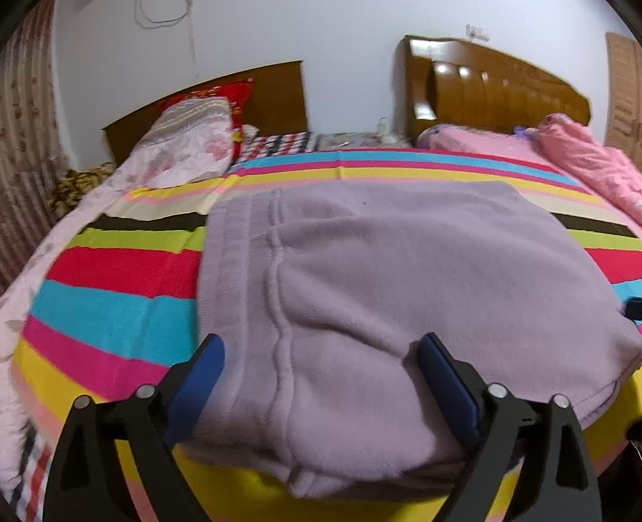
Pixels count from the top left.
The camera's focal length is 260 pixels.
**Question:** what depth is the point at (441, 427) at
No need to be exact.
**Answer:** Estimated at 7 cm.

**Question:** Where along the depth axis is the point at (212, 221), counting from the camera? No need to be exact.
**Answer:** 18 cm, roughly.

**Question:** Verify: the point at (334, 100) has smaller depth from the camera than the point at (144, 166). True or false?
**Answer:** false

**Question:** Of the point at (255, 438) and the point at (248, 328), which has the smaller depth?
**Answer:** It looks like the point at (255, 438) is nearer.

